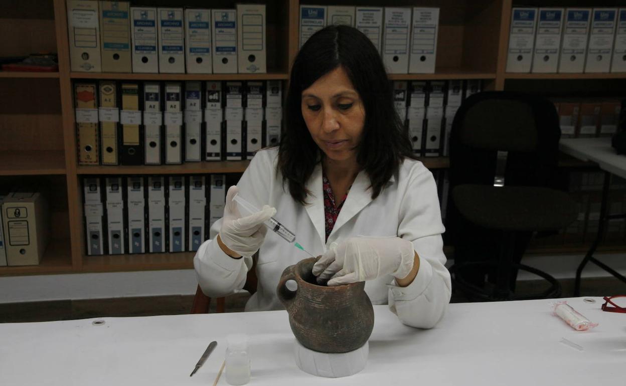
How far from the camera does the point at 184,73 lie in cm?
253

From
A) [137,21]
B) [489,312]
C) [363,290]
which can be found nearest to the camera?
[363,290]

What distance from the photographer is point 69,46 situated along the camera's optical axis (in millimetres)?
2422

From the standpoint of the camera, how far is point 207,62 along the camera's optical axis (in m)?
2.55

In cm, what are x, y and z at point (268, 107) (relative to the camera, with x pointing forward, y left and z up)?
(266, 20, 38)

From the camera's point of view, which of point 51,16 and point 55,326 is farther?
point 51,16

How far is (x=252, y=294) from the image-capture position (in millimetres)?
1602

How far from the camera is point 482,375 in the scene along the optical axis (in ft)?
3.29

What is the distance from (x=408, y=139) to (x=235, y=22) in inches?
48.5

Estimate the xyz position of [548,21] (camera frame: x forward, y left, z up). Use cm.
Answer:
(270, -106, 77)

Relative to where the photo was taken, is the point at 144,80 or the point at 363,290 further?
the point at 144,80

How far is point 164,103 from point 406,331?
1749mm

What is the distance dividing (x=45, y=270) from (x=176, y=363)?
6.09 feet

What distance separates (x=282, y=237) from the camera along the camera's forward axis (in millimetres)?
1475

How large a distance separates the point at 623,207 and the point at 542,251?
1.61ft

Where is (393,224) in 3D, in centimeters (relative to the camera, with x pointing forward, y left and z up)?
(148, -20, -8)

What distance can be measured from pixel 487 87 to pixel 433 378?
6.58 ft

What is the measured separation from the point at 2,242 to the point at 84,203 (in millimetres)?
375

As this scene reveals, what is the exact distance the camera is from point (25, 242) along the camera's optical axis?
2.60 m

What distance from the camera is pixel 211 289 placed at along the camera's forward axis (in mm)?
1363

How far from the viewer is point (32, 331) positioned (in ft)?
3.67

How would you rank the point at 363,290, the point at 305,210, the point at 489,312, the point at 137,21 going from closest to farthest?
the point at 363,290
the point at 489,312
the point at 305,210
the point at 137,21

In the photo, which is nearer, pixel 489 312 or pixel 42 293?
pixel 489 312
